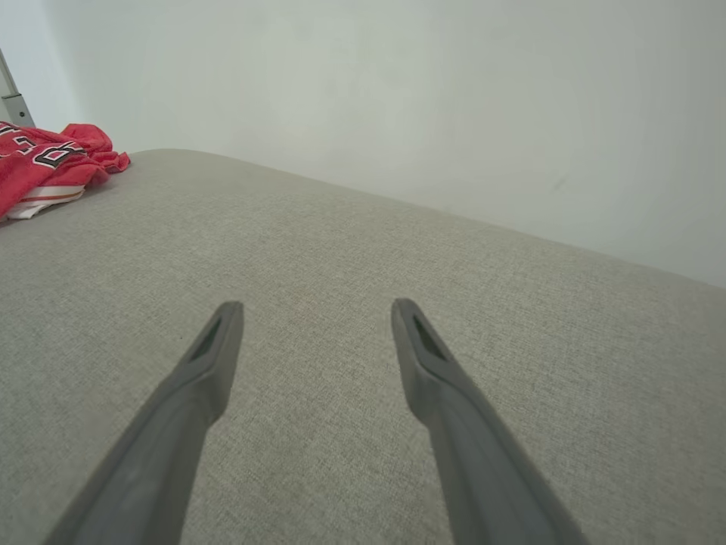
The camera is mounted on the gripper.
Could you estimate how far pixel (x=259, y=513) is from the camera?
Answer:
0.129 meters
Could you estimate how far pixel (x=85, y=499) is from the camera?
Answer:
0.049 meters
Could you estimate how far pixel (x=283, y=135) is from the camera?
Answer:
0.610 meters
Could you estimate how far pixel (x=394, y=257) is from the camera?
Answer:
0.268 meters
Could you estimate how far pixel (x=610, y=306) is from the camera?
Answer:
0.235 meters
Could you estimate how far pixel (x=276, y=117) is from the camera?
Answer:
0.603 meters
